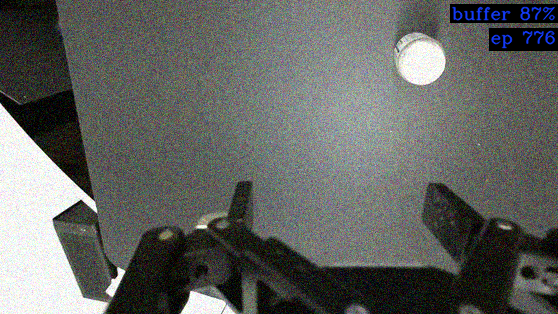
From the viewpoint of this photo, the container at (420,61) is 33.8 centimeters away.
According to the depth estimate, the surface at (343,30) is 43.9 centimeters from the camera.
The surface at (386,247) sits 57.0 centimeters from the camera.
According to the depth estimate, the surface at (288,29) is 45.6 centimeters from the camera.
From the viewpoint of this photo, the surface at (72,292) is 129.9 centimeters away.
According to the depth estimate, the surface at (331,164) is 52.9 centimeters from the camera.
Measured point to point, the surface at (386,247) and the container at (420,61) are 35.2 centimeters apart.
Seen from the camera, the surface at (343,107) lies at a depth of 48.5 centimeters.
